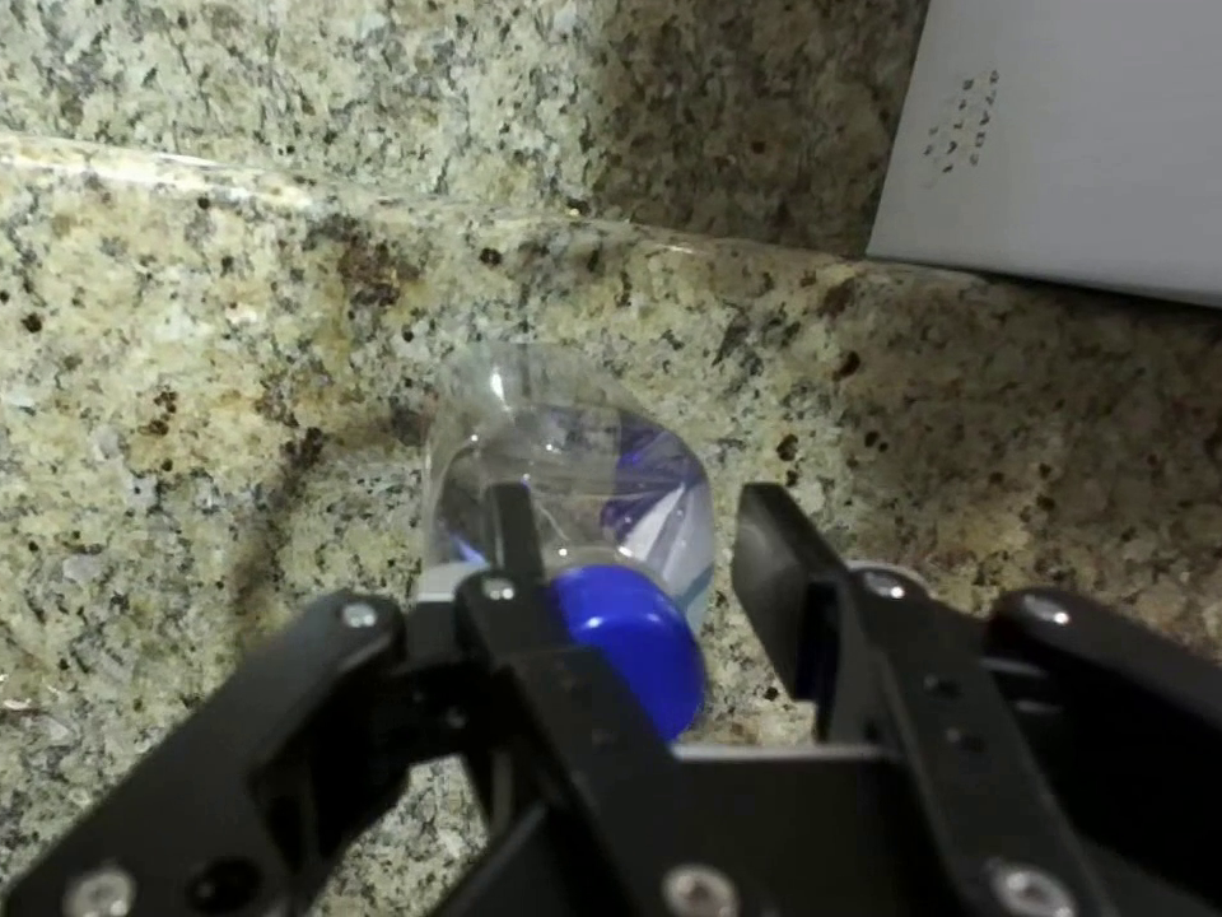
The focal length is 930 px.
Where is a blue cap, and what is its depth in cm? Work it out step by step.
Location: (625, 619)
Edge pixels: (576, 568), (701, 706)
Apparent size = √((701 - 576)² + (706 - 568)²) = 186 px
Real size ≈ 2.9 cm
Distance from the camera = focal length · real size / apparent size = 930 · 2.9 / 186 = 14.5 cm
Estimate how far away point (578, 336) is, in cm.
31.4
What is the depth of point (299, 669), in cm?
10.9
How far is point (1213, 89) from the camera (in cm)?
23.8
